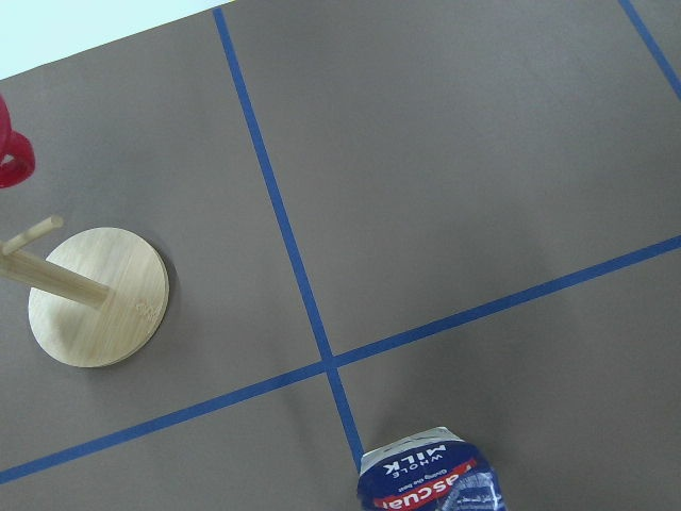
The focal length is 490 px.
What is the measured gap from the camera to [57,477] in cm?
42.6

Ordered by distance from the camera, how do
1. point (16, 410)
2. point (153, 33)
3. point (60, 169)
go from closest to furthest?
point (16, 410), point (60, 169), point (153, 33)

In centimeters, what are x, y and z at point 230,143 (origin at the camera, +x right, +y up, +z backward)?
(-11.2, 11.7, -50.1)

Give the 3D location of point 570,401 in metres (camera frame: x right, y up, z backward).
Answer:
(0.191, -0.119, -0.411)

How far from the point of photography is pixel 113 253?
1.529 feet

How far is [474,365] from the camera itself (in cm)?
42.5

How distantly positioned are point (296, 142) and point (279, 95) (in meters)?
0.06

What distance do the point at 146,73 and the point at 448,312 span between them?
1.319ft

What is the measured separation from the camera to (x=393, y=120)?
494 millimetres

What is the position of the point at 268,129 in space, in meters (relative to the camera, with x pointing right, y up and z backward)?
(-0.073, 0.131, -0.502)

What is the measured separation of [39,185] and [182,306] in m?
0.20

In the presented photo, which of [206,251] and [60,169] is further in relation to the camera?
[60,169]

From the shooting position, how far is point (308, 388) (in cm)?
43.1

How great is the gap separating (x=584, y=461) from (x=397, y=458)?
0.20 m

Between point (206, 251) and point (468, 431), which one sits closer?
point (468, 431)

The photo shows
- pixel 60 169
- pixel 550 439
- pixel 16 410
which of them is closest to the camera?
pixel 550 439

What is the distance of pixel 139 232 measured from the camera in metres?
0.48

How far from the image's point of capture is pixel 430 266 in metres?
0.45

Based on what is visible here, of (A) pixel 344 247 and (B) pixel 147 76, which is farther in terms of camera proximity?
(B) pixel 147 76

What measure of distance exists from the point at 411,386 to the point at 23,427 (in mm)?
346

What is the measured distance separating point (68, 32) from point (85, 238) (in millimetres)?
259

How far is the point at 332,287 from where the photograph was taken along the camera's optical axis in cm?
45.3

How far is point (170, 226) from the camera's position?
18.96 inches
